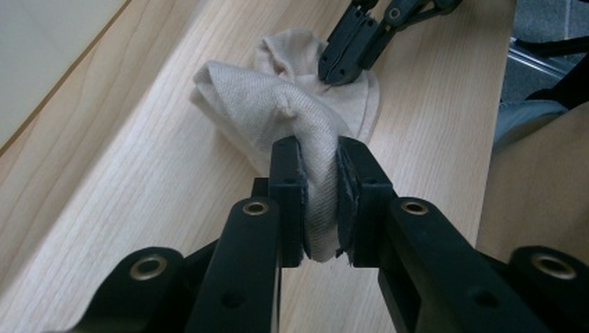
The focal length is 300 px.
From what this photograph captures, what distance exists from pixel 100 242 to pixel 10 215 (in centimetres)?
4.4

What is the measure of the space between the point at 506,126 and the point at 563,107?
8.2 cm

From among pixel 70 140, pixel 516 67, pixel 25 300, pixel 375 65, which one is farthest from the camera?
pixel 516 67

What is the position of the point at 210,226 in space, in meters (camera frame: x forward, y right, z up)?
(0.152, -0.042, -0.030)

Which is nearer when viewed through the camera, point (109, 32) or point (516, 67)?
point (109, 32)

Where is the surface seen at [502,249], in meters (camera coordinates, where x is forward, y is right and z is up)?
(0.171, 0.119, -0.047)

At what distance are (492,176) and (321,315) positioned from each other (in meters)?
0.141

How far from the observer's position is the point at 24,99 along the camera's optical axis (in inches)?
5.80

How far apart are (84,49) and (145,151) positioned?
7.2 cm

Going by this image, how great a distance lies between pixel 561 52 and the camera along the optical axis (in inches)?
39.03

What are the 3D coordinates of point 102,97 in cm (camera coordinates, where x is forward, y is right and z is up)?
(16.7, -10.7, 3.8)

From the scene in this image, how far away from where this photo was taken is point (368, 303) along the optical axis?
0.492 feet

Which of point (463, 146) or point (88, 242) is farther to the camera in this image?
point (463, 146)

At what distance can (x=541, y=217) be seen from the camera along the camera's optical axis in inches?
7.02

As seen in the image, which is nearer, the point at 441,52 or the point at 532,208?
the point at 532,208

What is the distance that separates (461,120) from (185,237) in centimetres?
18.0

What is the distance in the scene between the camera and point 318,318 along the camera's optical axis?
0.145 metres

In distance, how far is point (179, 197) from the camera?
155mm

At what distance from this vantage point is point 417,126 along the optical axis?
0.187 m

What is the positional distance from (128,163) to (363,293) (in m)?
0.138

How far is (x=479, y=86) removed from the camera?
204 millimetres

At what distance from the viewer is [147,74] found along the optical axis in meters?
0.175

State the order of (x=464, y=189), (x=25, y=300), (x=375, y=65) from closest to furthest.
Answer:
(x=25, y=300)
(x=464, y=189)
(x=375, y=65)
